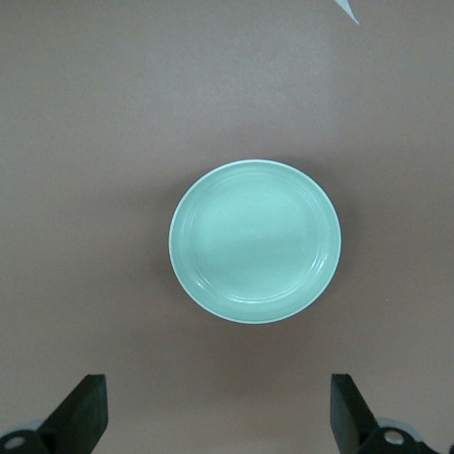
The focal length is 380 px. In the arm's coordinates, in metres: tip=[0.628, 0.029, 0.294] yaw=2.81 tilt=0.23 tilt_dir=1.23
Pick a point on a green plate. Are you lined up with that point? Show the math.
Green plate: pixel (255, 242)
Spot straight below the gripper: (234, 213)
Gap right in the picture ≈ 0.025 m
Gap up in the picture ≈ -0.036 m
Picture right, in the arm's axes = (cos(yaw), sin(yaw)) = (cos(2.81), sin(2.81)) = (-0.946, 0.326)
Picture up, in the arm's axes = (-sin(yaw), cos(yaw)) = (-0.326, -0.946)
Move = gap right × picture right + gap up × picture up = 0.025 × (-0.946, 0.326) + (-0.036) × (-0.326, -0.946) = (-0.012, 0.042) m
Target = tip + move = (0.628, 0.029) + (-0.012, 0.042) = (0.616, 0.071) m
Distance to move = √((-0.012)² + 0.042²) = 0.044 m
Lined up (within 0.02 m)? 0.044 ≥ 0.02, so no
